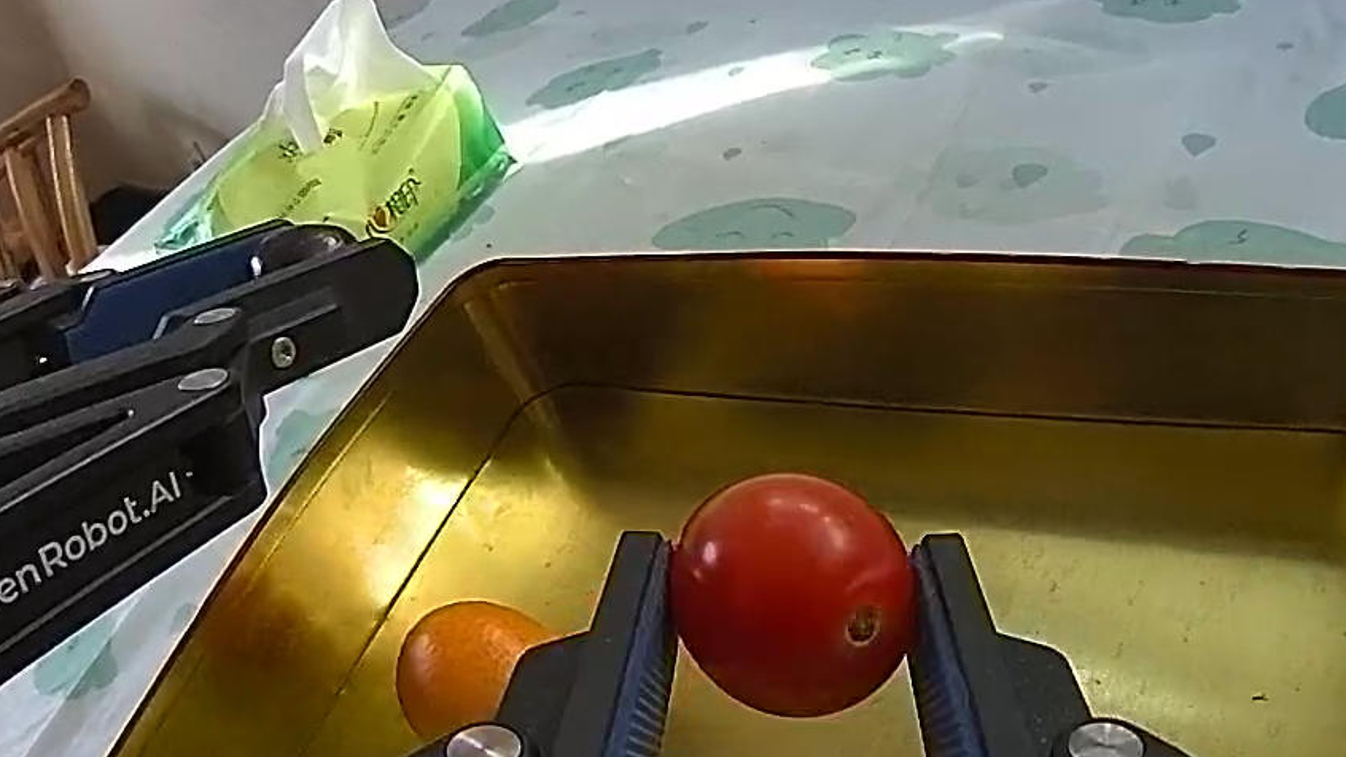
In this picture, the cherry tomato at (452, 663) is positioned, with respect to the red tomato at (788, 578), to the left.
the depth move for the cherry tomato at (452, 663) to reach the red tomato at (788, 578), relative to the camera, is closer
